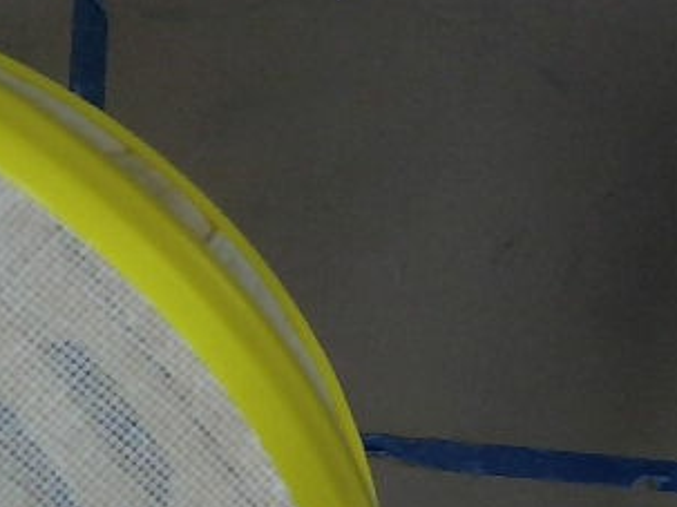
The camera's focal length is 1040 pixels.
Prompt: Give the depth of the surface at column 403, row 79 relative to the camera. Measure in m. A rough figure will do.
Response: 0.30

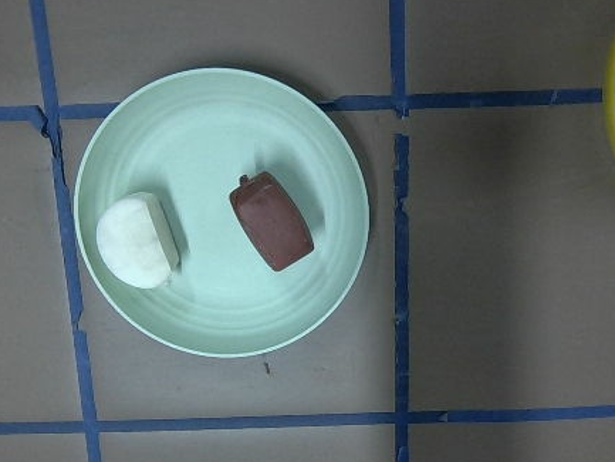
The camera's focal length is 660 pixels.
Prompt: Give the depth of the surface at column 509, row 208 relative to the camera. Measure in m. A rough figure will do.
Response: 0.47

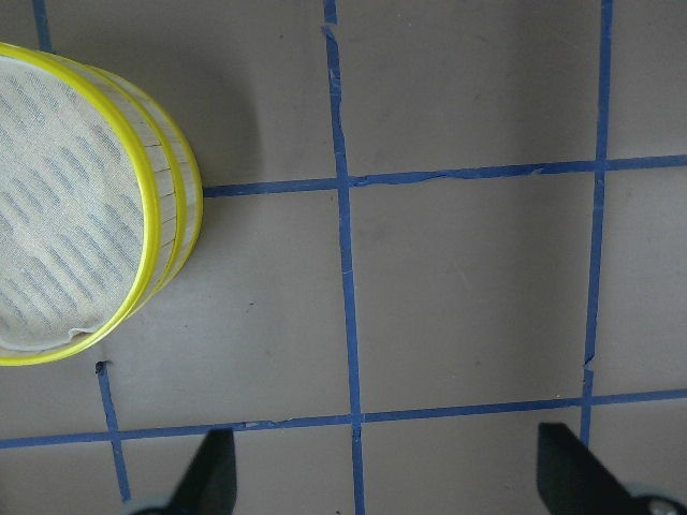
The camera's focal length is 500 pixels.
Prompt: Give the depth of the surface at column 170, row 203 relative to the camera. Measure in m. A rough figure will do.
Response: 0.36

